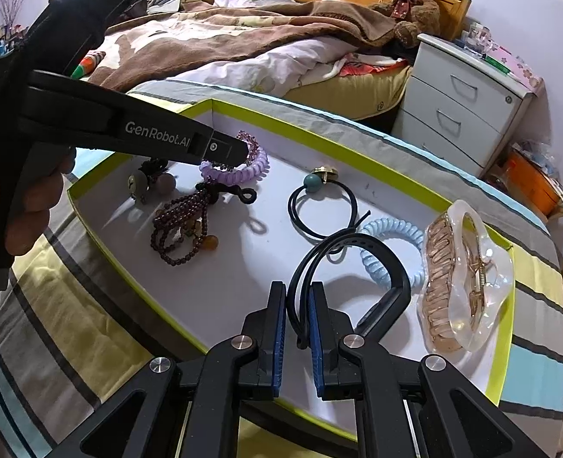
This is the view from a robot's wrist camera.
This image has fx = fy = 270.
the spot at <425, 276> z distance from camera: 14.1 cm
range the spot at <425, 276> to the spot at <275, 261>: 9.1 cm
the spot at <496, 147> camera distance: 58.9 cm
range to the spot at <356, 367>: 6.9 cm
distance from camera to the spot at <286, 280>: 14.6 cm
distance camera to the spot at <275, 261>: 15.2 cm
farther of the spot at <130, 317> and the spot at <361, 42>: the spot at <361, 42>
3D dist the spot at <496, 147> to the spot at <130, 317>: 92.8 cm
